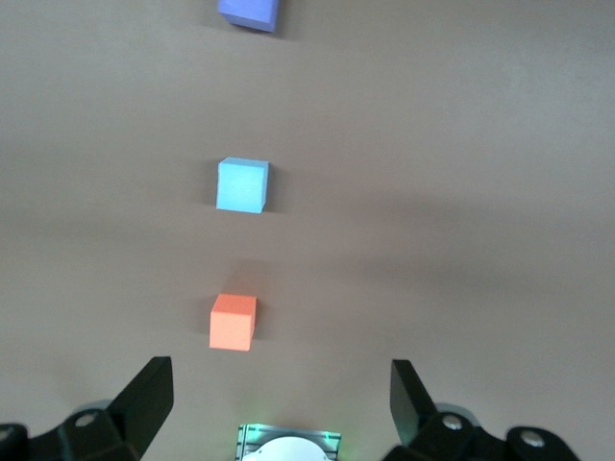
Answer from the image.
- What's the z-distance of pixel column 148, row 251 from the camera, in centimetres? Number only.
= 57.8
- Is it the case that pixel column 116, row 23 lies farther from the camera than pixel column 270, row 363? Answer yes or no.
= No.
- Give the depth of pixel column 444, row 288 relative to the camera. Report lengths in centimetres. Number only.
= 60.6
- What is the direct line distance between pixel column 112, row 68 and pixel column 443, row 310, in centimetres? Number only.
= 61.2
- How far does pixel column 443, row 310 lie from the point of view of this shot, in centimetres? Number only.
= 61.9
- Distance of pixel column 56, row 187 from camera < 27 centimeters? Answer yes or no.
= No.
